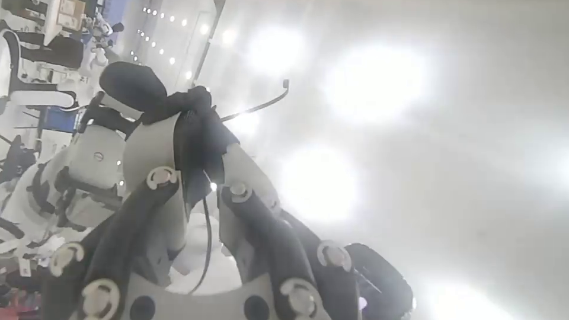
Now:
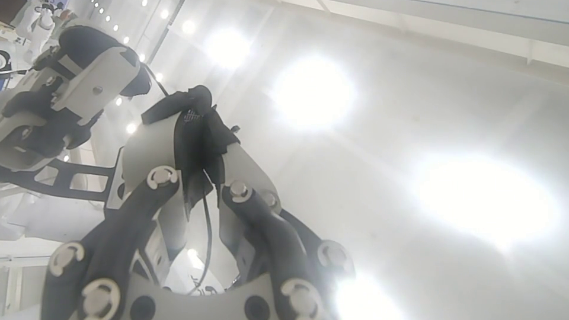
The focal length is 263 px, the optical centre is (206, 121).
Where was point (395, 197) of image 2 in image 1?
[501, 187]
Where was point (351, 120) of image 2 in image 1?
[425, 102]
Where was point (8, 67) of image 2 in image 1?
[75, 104]
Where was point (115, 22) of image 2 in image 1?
[160, 47]
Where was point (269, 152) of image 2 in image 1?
[333, 150]
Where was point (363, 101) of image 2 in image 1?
[437, 79]
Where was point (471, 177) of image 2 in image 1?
out of view
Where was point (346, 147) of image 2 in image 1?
[425, 134]
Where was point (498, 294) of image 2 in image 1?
out of view
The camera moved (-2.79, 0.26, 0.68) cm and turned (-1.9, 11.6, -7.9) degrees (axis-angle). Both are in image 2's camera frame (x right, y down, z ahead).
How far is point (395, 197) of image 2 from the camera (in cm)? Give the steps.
Match in image 1: (501, 187)
Lens distortion: small
Without the rotation = (501, 187) rotated by (1.9, -11.6, 7.9) degrees = (392, 197)
Shift in x = 392 - 395 = -3 px, too small to triangulate
Depth: about 318.9 cm
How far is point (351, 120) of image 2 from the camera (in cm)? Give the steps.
Match in image 1: (425, 102)
Lens distortion: small
Without the rotation = (425, 102) rotated by (1.9, -11.6, 7.9) degrees = (348, 119)
Shift in x = 348 - 351 = -3 px, too small to triangulate
Depth: about 370.9 cm
